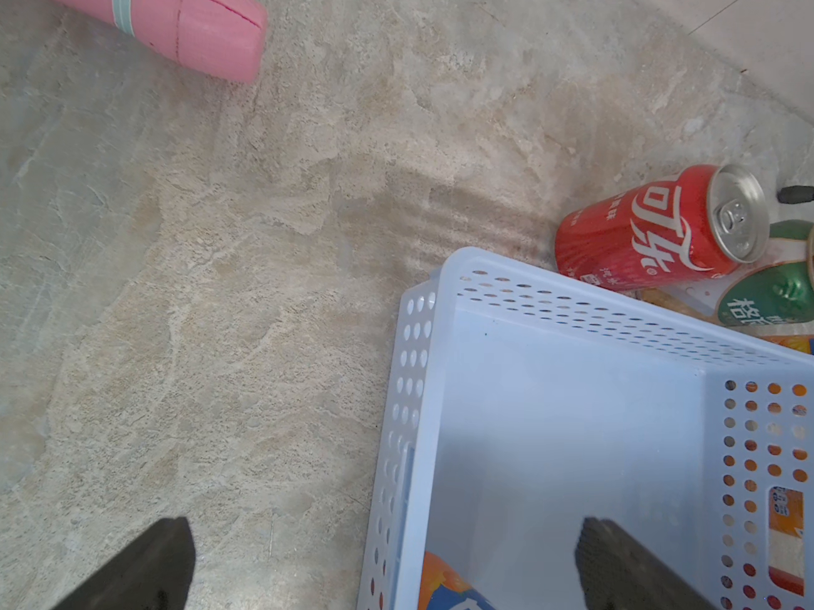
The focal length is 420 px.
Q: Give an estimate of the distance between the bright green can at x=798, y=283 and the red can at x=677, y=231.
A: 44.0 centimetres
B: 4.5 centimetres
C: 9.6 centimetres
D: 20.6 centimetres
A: C: 9.6 centimetres
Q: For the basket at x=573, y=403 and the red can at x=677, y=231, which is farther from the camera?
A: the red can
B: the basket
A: B: the basket
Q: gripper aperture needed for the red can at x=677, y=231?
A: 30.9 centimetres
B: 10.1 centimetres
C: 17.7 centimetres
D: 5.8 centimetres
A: D: 5.8 centimetres
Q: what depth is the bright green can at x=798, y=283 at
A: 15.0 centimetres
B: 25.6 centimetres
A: B: 25.6 centimetres
